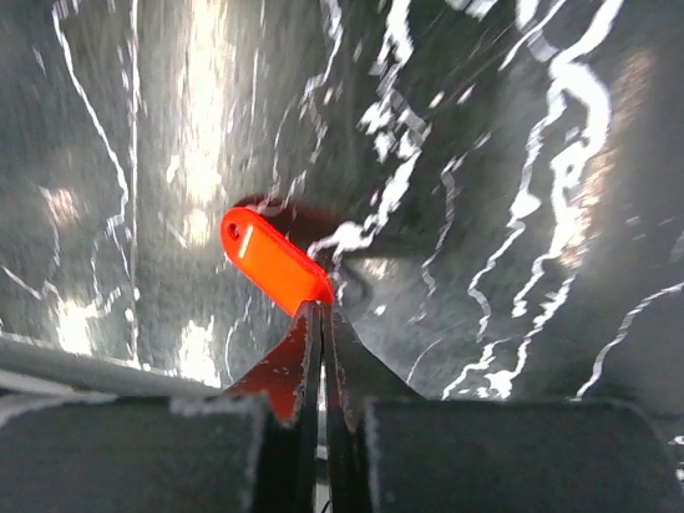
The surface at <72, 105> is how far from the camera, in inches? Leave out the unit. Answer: 6.1
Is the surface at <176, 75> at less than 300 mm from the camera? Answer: yes
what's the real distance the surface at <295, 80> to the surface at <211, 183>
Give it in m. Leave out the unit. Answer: 0.044
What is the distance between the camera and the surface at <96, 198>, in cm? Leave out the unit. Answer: 16.8
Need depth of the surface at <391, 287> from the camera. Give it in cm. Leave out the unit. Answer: 17.1
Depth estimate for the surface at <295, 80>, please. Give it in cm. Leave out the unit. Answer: 14.3
